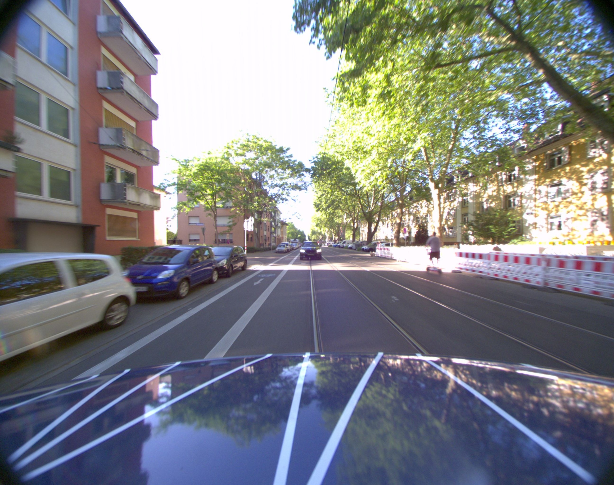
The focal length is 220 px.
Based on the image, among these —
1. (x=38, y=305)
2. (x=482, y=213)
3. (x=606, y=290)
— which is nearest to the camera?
(x=38, y=305)

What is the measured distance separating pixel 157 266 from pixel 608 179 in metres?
28.9

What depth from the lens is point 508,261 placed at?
310 inches

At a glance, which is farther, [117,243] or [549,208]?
[549,208]

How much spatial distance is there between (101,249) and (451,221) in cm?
4108

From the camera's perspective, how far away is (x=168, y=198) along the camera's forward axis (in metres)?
23.1

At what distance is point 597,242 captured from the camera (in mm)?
15438

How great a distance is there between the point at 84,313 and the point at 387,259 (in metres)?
21.1

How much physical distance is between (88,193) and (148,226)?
3907mm

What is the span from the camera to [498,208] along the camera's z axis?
85.0 feet

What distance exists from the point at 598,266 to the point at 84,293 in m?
12.8

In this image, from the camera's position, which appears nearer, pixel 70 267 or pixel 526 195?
pixel 70 267

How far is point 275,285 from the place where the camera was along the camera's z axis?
8547mm

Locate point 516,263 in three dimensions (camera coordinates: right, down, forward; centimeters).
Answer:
(732, 67, 757)

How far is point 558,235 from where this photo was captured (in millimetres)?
19203

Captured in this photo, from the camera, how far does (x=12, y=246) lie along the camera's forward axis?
7567 millimetres

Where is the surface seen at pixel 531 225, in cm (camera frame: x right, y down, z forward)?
(2233, -198, 2152)

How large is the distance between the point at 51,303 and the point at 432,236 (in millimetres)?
45314

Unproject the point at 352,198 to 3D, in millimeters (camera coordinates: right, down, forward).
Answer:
(8007, -8458, 39373)

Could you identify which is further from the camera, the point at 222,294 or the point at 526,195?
the point at 526,195

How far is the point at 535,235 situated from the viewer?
21.2 m

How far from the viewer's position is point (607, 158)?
15991mm

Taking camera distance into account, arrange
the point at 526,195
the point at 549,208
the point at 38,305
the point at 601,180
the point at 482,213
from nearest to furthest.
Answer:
the point at 38,305 → the point at 601,180 → the point at 549,208 → the point at 526,195 → the point at 482,213
